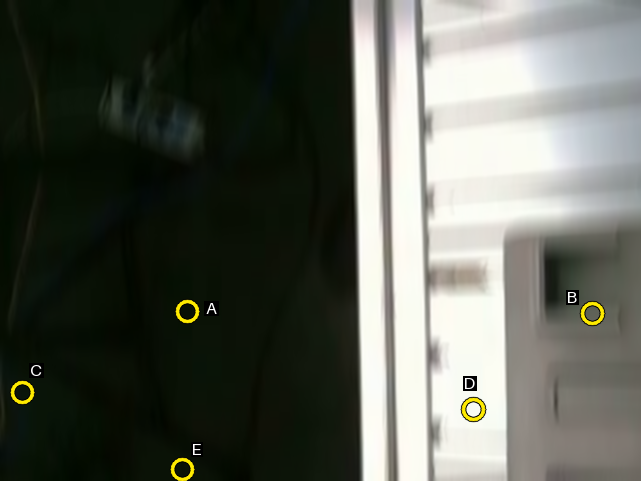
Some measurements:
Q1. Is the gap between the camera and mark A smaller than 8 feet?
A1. Yep

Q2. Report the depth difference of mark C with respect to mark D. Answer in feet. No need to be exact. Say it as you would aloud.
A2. Three feet

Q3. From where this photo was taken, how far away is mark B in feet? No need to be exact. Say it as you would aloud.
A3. One foot

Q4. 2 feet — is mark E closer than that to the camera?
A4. Nope

